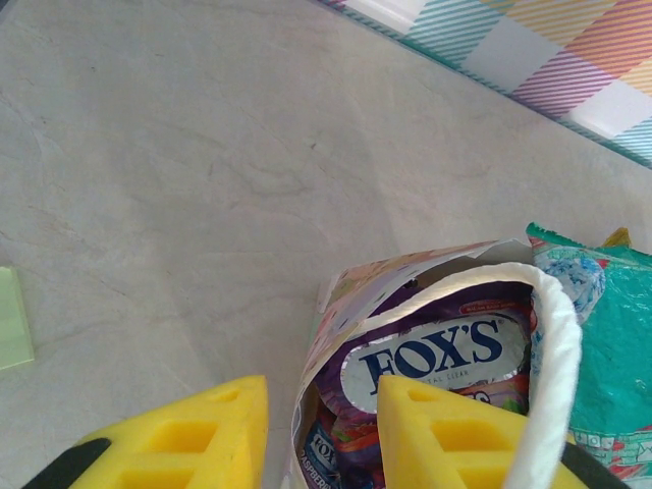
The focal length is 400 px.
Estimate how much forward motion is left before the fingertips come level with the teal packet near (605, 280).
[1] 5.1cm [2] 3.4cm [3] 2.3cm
1
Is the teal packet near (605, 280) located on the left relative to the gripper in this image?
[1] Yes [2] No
2
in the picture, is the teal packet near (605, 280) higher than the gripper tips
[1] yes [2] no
1
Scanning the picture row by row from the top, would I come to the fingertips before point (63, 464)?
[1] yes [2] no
1
